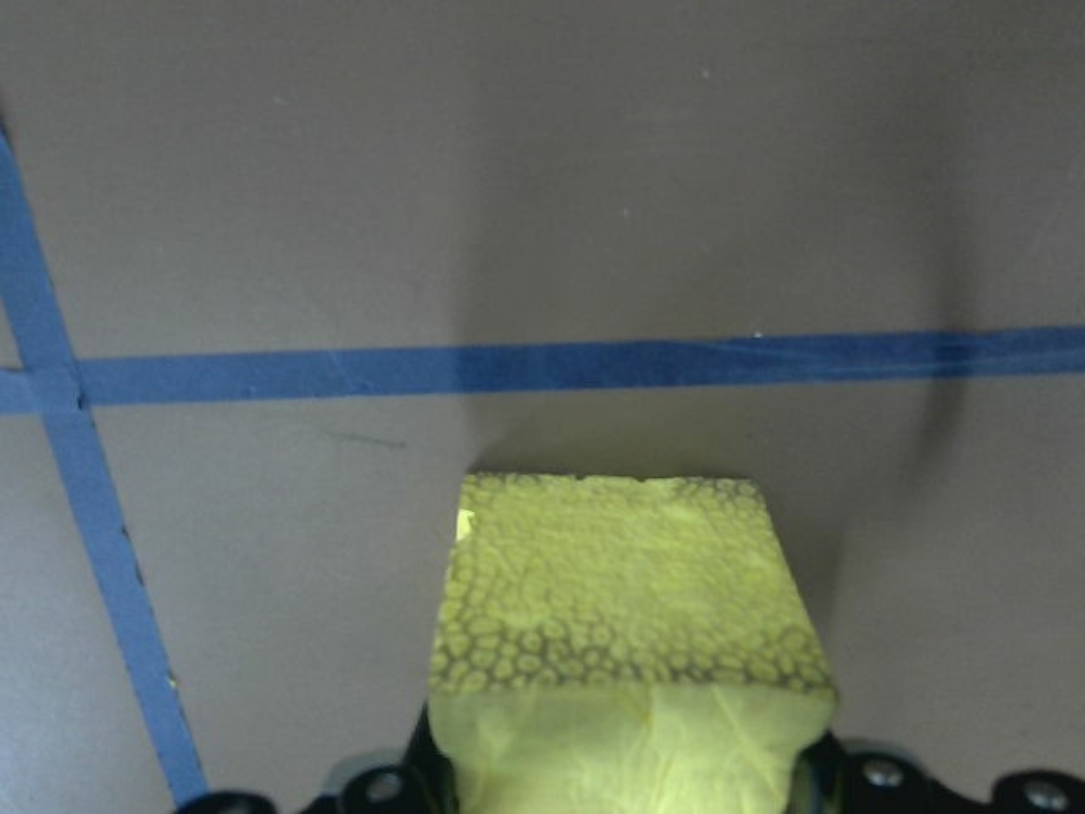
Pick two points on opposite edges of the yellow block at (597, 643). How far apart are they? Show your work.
Real span: about 5.9 cm
Endpoints: (433, 643), (819, 643)
Apparent span = 819 - 433 = 386 px
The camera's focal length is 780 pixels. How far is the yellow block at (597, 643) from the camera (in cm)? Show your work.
Distance = focal length * real span / apparent span = 780 * 5.9 / 386 = 11.9 cm
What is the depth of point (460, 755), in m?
0.113
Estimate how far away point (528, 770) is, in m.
0.115
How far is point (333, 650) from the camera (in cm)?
18.2
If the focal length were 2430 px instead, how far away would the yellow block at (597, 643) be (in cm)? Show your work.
Distance = focal length * real span / apparent span = 2430 * 5.9 / 386 = 37.1 cm
